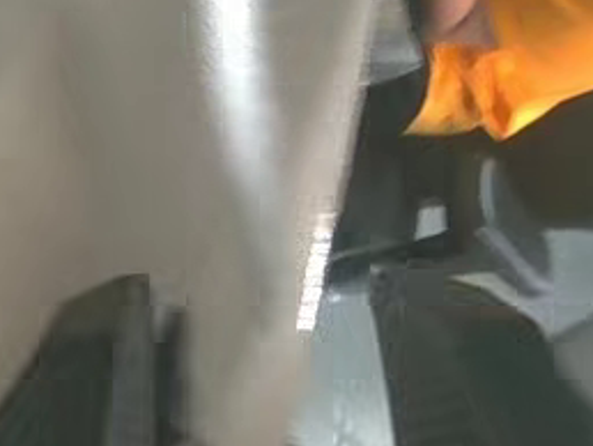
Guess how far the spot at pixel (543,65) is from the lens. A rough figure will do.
It's about 938 mm away.
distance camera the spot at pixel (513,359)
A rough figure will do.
Depth: 77 mm.
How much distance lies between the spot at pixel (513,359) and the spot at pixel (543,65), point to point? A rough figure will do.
Approximately 905 mm.
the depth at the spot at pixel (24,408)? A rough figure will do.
Maybe 70 mm.
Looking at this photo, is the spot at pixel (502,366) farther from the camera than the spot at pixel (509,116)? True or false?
False
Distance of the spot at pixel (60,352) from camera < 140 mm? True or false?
True
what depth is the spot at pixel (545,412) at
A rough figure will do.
The camera is 72 mm from the spot at pixel (545,412).
